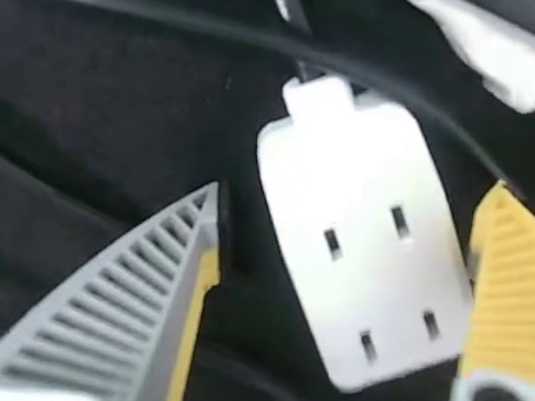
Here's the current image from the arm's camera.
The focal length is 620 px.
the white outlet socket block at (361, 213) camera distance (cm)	11
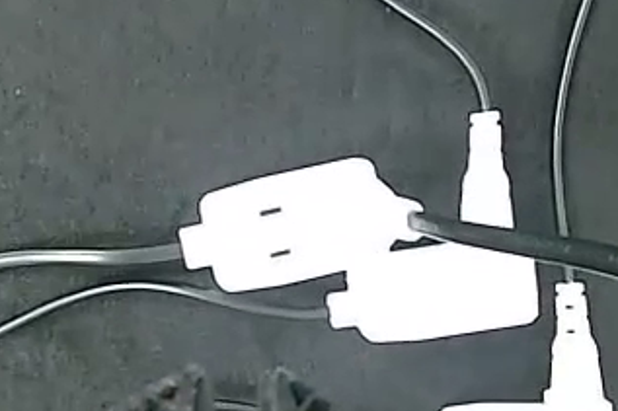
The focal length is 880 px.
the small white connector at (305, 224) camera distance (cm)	25
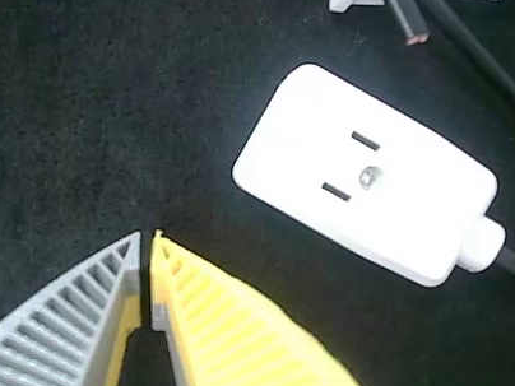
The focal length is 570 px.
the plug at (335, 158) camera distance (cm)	11
